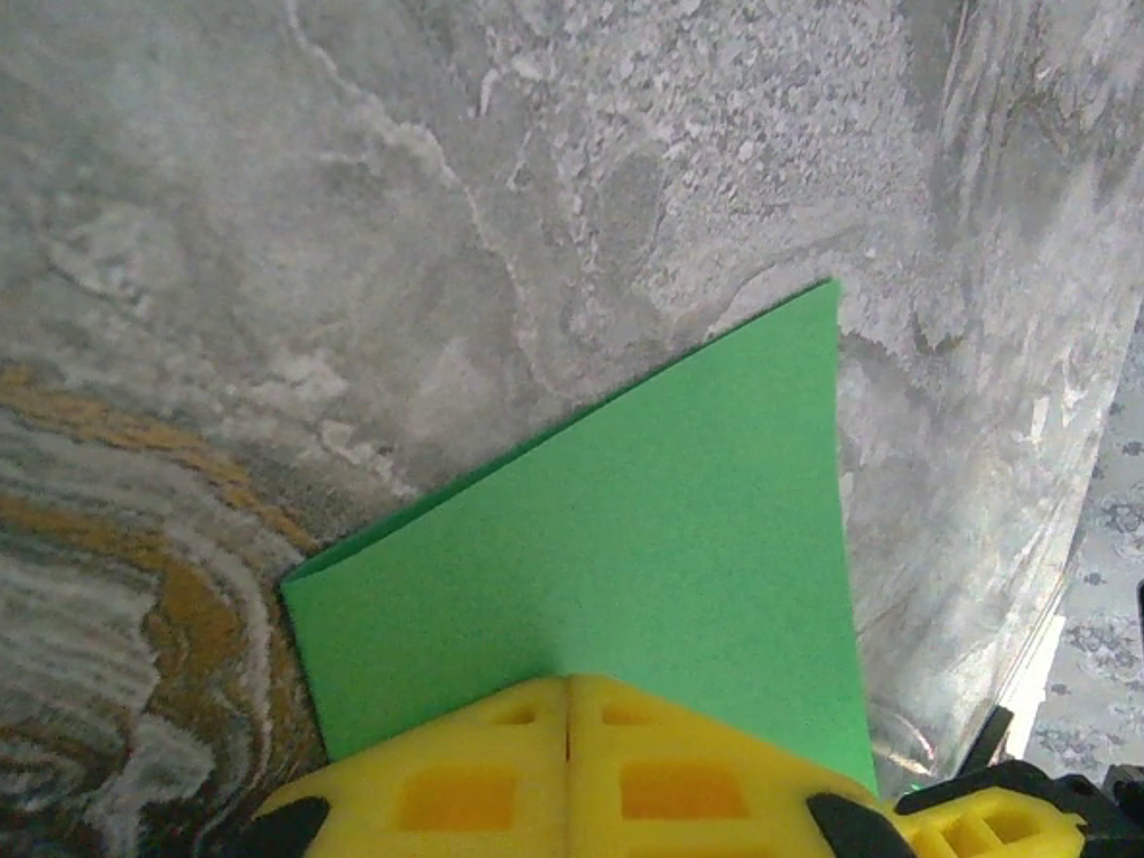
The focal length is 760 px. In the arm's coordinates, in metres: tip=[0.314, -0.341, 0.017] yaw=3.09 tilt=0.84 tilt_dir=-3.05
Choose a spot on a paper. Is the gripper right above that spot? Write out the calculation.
Paper: at (621, 530)
Spot straight below the gripper: (550, 711)
Offset right in the picture ≈ 0.011 m
Offset up in the picture ≈ 0.022 m
Picture right, in the arm's axes = (cos(yaw), sin(yaw)) = (cos(3.09), sin(3.09)) = (-0.999, 0.052)
Picture up, in the arm's axes = (-sin(yaw), cos(yaw)) = (-0.052, -0.999)
Move = offset right × picture right + offset up × picture up = 0.011 × (-0.999, 0.052) + 0.022 × (-0.052, -0.999) = (-0.012, -0.021) m
Target = tip + move = (0.314, -0.341) + (-0.012, -0.021) = (0.302, -0.362) m
Length of the move = √((-0.012)² + (-0.021)²) = 0.024 m
Lined up (within 0.02 m)? 0.024 ≥ 0.02, so no
